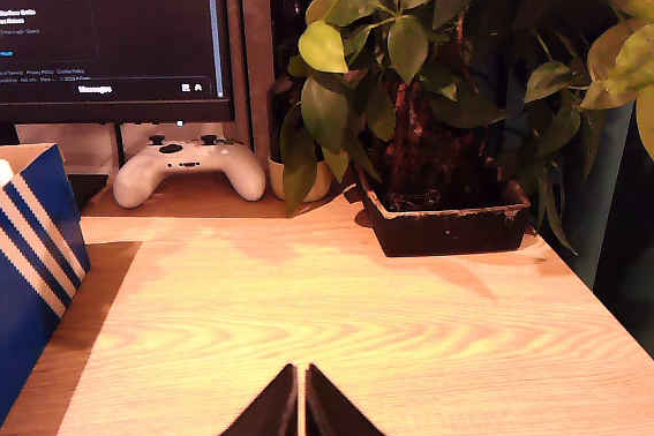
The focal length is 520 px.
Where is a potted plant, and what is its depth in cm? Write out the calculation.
Pixel: (404, 99)
Opposite edges: (284, 122), (602, 122)
Size in the image = 602 - 284 = 318 px
Actual size ~ 26.2 cm
Distance from the camera = focal length * actual size / size in the image = 520 * 26.2 / 318 = 42.8 cm
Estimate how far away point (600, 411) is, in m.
0.296
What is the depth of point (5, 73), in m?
0.427
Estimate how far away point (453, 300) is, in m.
0.392
